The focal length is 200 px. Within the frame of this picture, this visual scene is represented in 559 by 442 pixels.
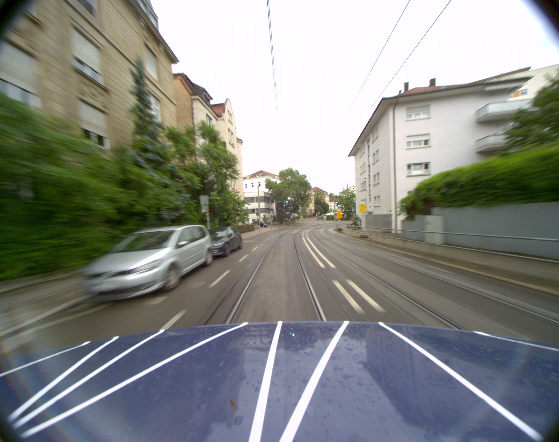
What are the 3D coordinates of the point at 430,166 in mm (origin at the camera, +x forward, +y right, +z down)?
(19775, 15102, -5659)

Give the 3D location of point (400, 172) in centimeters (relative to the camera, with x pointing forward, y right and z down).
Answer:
(2014, 1232, -521)

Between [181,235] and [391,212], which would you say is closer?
[181,235]

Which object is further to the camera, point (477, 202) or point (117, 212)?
point (117, 212)

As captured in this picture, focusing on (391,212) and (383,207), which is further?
(383,207)

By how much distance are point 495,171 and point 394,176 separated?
13747 mm

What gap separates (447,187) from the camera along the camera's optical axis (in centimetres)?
923

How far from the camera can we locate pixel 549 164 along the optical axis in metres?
5.82

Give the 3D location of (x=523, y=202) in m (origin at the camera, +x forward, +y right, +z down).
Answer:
(6.48, 8.01, -0.67)

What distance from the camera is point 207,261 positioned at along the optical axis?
7.40 m

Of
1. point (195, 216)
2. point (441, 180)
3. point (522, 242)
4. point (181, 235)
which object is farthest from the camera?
point (195, 216)

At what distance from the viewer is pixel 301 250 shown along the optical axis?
449 inches

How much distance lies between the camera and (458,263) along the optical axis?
6901 millimetres

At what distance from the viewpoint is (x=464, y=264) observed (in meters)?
6.75

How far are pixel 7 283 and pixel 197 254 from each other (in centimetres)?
496

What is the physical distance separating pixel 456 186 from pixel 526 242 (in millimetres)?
3430

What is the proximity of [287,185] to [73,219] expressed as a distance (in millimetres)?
47988

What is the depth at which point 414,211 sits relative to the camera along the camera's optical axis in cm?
1245

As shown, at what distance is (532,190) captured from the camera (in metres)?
6.22

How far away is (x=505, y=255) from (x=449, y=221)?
8.72ft

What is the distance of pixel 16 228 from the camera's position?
207 inches

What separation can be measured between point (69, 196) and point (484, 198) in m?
14.5

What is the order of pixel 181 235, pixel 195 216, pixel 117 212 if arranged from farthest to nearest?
pixel 195 216 > pixel 117 212 > pixel 181 235
